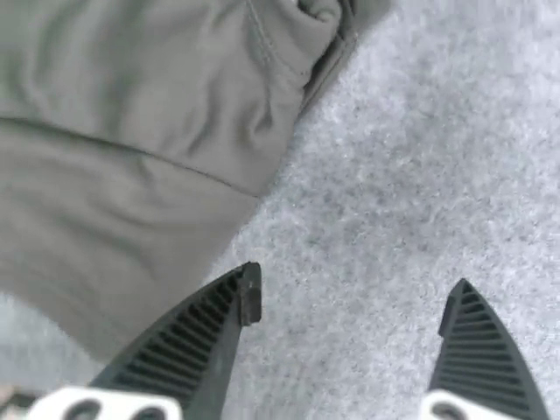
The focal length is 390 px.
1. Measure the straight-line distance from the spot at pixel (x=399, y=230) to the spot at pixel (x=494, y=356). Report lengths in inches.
4.3
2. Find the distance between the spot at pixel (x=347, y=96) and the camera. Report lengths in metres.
0.177
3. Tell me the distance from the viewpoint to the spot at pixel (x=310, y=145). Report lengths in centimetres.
17.8
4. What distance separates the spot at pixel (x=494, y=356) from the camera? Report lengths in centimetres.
8.7
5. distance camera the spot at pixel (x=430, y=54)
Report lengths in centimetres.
18.0
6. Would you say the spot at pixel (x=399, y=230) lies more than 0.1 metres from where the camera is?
Yes.
